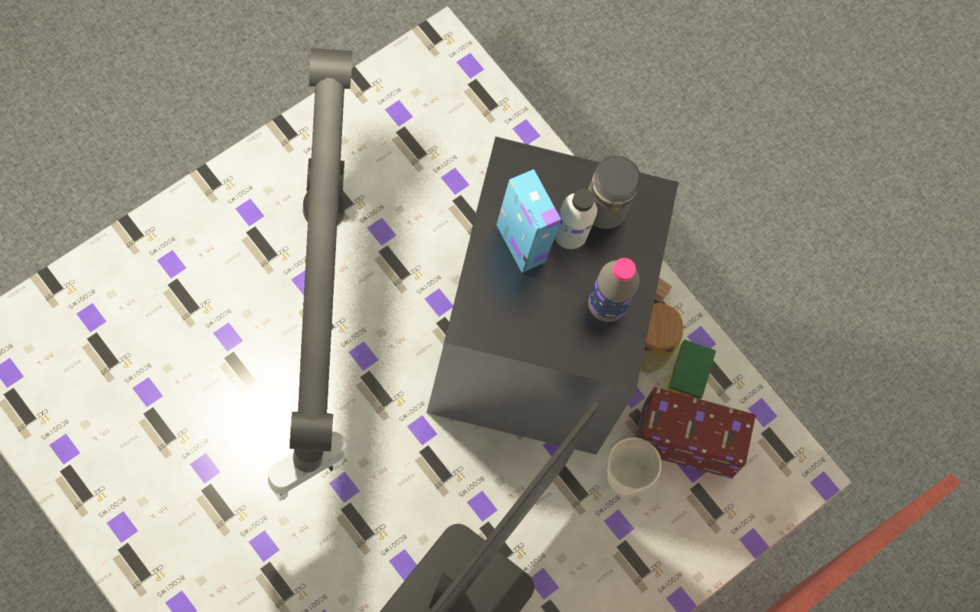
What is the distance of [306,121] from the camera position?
120.56 inches

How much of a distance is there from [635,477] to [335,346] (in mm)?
528

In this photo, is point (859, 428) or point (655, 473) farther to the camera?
point (859, 428)

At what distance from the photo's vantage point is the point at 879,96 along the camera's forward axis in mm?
3886

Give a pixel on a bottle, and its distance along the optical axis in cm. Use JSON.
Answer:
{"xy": [614, 290], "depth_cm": 251.1}

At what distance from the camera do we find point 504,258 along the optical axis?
262.9 cm

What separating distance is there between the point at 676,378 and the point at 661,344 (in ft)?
0.35

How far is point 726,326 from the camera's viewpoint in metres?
3.67

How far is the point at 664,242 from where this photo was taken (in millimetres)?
2665

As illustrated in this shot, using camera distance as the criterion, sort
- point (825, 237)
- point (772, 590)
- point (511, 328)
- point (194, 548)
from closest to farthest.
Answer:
point (511, 328) → point (194, 548) → point (772, 590) → point (825, 237)

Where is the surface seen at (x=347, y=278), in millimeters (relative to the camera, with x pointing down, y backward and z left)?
(-46, -2975, 233)

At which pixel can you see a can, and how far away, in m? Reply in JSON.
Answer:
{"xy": [614, 190], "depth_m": 2.550}

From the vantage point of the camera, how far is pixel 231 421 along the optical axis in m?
2.87

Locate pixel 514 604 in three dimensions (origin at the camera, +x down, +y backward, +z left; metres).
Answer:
(0.465, -2.812, -0.039)

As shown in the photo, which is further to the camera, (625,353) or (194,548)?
(194,548)

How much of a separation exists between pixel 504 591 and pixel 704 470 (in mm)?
384

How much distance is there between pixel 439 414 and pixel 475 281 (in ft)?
1.19

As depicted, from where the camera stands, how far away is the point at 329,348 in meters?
2.49

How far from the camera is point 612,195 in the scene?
2.55m
